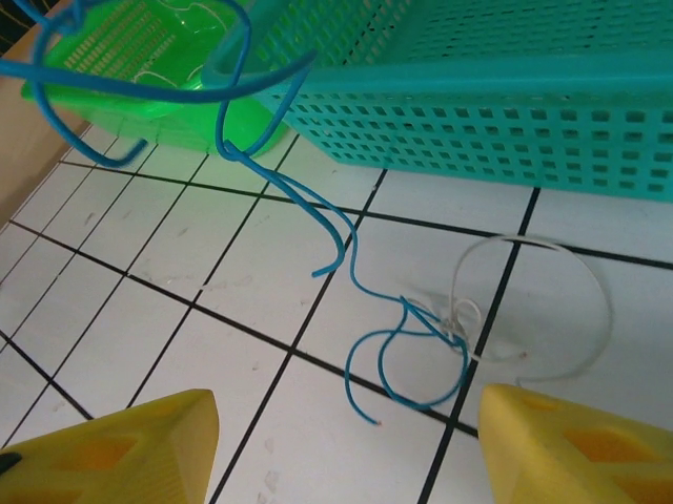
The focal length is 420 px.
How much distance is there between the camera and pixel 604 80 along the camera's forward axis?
119 millimetres

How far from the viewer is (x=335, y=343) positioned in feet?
0.77

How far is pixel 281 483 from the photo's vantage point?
20.7 centimetres

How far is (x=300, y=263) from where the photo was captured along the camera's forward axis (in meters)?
0.28

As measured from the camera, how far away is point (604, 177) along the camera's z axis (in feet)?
0.62

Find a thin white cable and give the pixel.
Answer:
[609, 314]

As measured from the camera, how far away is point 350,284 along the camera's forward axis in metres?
0.25

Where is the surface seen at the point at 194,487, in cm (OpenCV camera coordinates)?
(-2.8, 4.6, 8.1)

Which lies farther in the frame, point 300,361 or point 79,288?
point 79,288

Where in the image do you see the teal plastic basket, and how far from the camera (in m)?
(505, 106), 0.164 m

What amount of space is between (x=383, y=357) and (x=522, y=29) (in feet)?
0.83

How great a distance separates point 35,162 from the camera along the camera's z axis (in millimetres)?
607

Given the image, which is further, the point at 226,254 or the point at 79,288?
the point at 79,288

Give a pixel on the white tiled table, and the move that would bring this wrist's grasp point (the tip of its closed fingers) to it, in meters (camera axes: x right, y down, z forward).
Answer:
(189, 314), offset (-0.107, 0.007, 0.205)

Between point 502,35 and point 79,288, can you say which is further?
point 79,288

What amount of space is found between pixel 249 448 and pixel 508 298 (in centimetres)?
15.8

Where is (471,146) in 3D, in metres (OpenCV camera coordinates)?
(0.067, -0.054, 0.205)

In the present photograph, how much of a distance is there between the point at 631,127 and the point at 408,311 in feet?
0.42

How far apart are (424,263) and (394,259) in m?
0.02

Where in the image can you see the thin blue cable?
(354,243)

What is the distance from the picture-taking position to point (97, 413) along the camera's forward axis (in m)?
0.29
